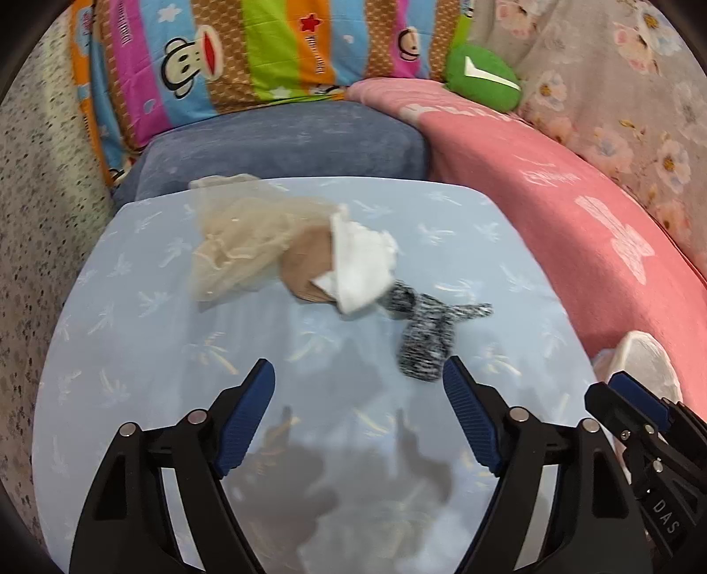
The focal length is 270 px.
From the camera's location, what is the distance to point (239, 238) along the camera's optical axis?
21.7 centimetres

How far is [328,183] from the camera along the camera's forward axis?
379 millimetres

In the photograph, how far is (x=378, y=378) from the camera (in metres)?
0.208

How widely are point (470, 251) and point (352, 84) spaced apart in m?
0.842

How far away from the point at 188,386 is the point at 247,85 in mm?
813

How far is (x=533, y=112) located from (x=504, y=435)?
4.181 ft

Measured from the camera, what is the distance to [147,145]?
1.751 ft

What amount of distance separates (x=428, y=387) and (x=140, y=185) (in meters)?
0.619

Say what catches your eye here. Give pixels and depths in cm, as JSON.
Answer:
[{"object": "tabletop", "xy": [133, 345], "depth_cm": 19.5}]

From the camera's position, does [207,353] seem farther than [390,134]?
No

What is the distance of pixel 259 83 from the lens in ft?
1.967

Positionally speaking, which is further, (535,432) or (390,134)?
(390,134)

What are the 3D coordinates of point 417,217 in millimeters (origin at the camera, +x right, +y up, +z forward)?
(76, 93, 343)

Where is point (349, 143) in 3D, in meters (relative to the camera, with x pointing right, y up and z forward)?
(-0.023, 0.332, 0.557)

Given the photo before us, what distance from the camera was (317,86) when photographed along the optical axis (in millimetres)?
724

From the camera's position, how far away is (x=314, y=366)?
0.209m

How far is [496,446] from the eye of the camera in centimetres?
6.4
